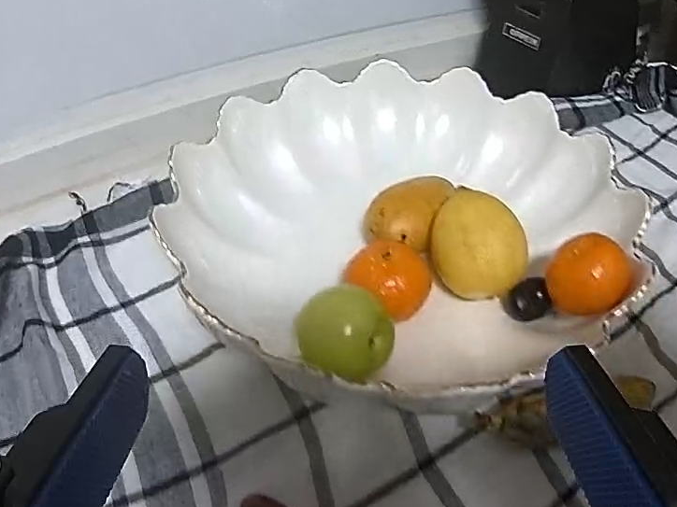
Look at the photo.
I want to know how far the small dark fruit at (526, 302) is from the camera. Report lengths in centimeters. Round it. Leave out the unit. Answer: 31
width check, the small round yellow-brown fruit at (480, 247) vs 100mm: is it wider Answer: No.
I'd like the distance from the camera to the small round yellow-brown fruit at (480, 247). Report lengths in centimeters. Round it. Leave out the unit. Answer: 30
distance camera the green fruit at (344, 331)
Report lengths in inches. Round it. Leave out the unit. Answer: 10
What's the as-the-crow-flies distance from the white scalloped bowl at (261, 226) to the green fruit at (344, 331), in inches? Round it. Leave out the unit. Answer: 5
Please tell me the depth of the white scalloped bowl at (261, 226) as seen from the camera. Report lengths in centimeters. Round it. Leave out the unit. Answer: 37
